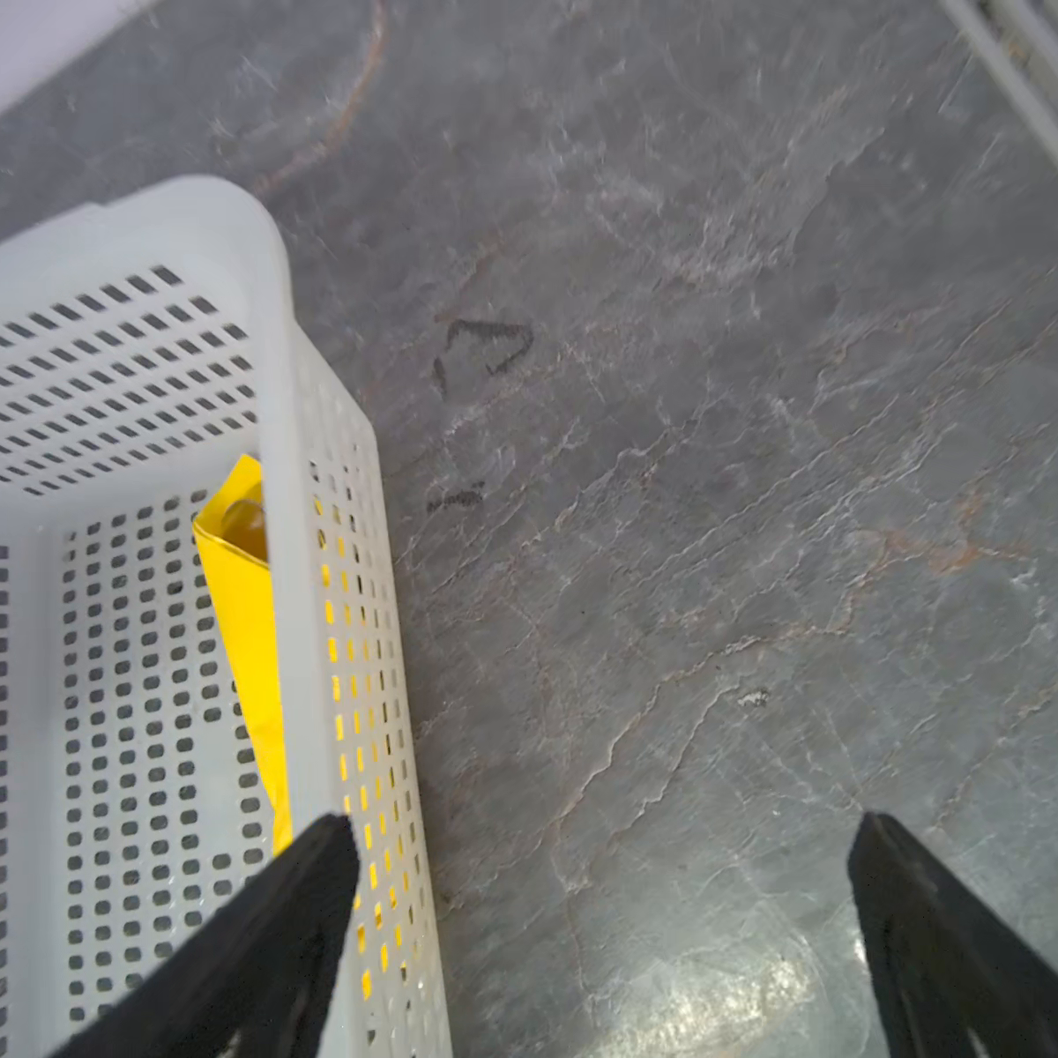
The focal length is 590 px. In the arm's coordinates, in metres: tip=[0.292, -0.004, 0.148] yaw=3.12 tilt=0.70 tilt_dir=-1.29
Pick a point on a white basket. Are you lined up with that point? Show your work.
White basket: pixel (7, 806)
Going straight down, the gripper lands at: (683, 722)
Gap right in the picture ~ -0.302 m
Gap up in the picture ~ -0.038 m
Picture right, in the arm's axes = (cos(yaw), sin(yaw)) = (cos(3.12), sin(3.12)) = (-1.000, 0.022)
Picture up, in the arm's axes = (-sin(yaw), cos(yaw)) = (-0.022, -1.000)
Move = gap right * picture right + gap up * picture up = -0.302 * (-1.000, 0.022) + (-0.038) * (-0.022, -1.000) = (0.303, 0.031) m
New position = tip + move = (0.292, -0.004) + (0.303, 0.031) = (0.595, 0.027) m
Distance to move = sqrt(0.303**2 + 0.031**2) = 0.305 m
Lined up (within 0.02 m)? 0.305 >= 0.02, so no
